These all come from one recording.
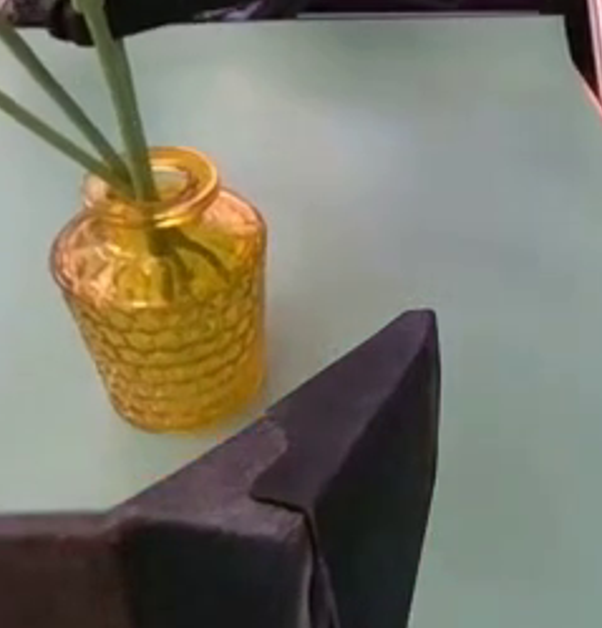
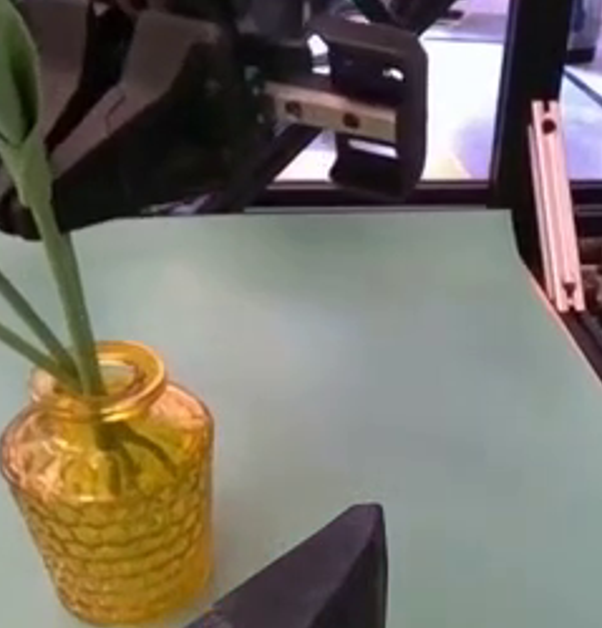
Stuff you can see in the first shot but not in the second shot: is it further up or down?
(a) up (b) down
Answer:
(b) down
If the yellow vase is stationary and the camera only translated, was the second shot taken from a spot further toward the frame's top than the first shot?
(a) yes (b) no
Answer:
(a) yes
